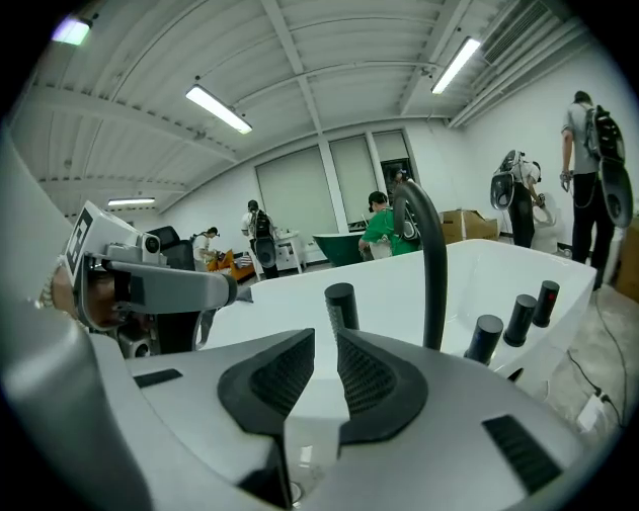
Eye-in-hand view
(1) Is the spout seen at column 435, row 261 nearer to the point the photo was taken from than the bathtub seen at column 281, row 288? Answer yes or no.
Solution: yes
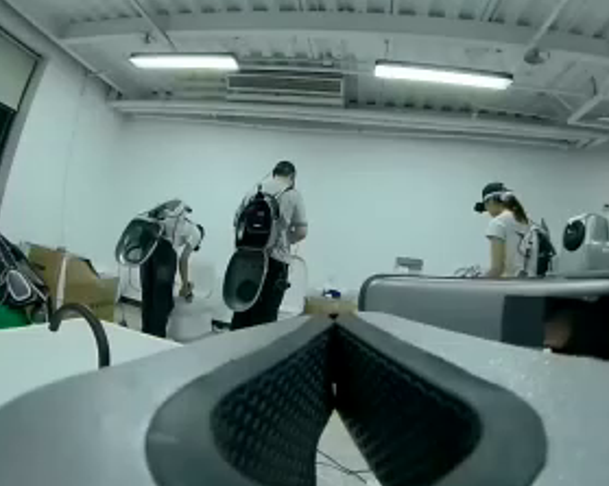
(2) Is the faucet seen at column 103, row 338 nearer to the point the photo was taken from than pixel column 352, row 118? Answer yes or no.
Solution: yes
